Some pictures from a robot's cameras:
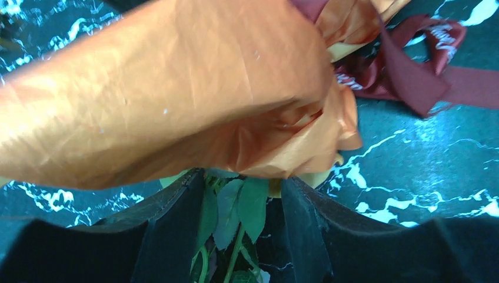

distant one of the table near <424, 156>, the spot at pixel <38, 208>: The spot at pixel <38, 208>.
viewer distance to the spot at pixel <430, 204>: 17.4 cm.
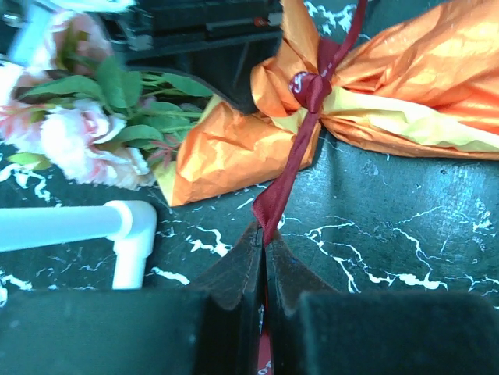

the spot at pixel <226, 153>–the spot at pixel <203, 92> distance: 5.8 cm.
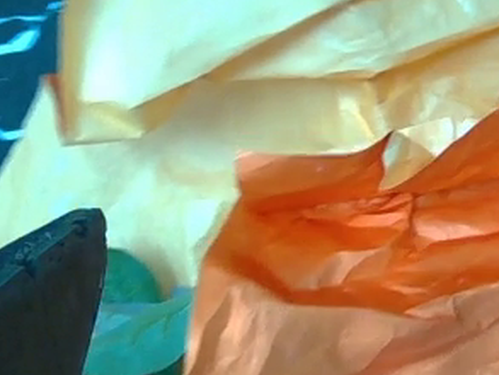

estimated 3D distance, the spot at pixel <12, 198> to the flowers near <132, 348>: 9.9 cm.
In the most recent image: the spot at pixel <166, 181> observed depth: 33.5 cm.
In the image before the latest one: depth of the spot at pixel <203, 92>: 28.4 cm.
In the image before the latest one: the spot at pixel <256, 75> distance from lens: 22.9 cm.
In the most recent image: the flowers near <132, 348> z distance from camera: 30.9 cm.
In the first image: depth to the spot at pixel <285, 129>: 12.0 cm.
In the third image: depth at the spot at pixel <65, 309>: 13.0 cm.
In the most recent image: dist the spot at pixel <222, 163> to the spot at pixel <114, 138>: 6.1 cm.
